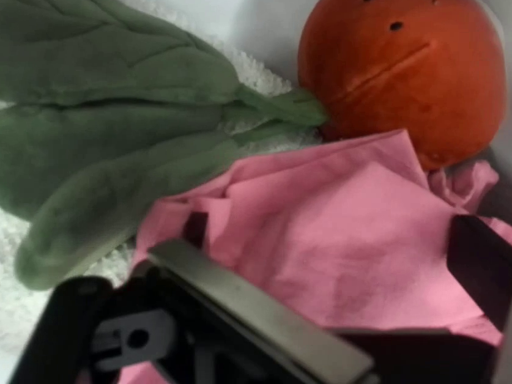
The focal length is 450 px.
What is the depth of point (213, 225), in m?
0.15
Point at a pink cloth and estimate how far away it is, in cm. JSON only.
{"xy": [332, 213], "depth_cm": 14.6}
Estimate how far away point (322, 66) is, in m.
0.18
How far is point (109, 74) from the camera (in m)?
0.14
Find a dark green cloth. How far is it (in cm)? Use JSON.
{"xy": [106, 140], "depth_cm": 14.4}
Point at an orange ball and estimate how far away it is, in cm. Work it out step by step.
Position in the image: (403, 59)
Edges: (303, 30), (505, 94)
Size in pixels = √((505 − 303)² + (94 − 30)²) = 212 px
Actual size ≈ 8.2 cm
Distance from the camera = focal length × actual size ÷ size in pixels = 450 × 8.2 ÷ 212 = 17.4 cm
